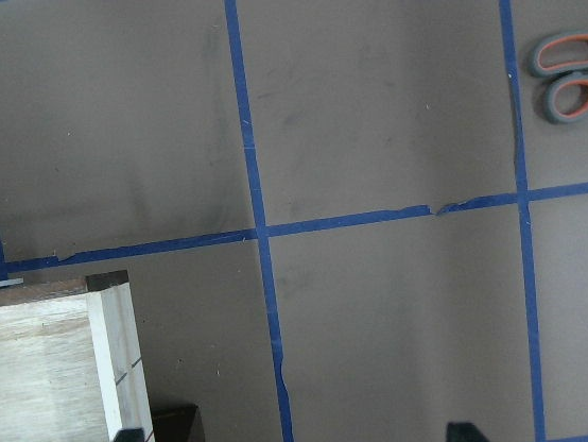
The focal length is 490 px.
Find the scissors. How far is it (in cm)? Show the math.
Pixel: (575, 73)
Opposite edges: (561, 33), (561, 122)
Size in pixels = 122 - 33 = 89 px
Actual size ≈ 7.6 cm
Depth = focal length × actual size / size in pixels = 490 × 7.6 / 89 = 41.8 cm
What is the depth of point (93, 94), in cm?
43.9
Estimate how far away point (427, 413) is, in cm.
46.9
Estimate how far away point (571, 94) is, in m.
0.434
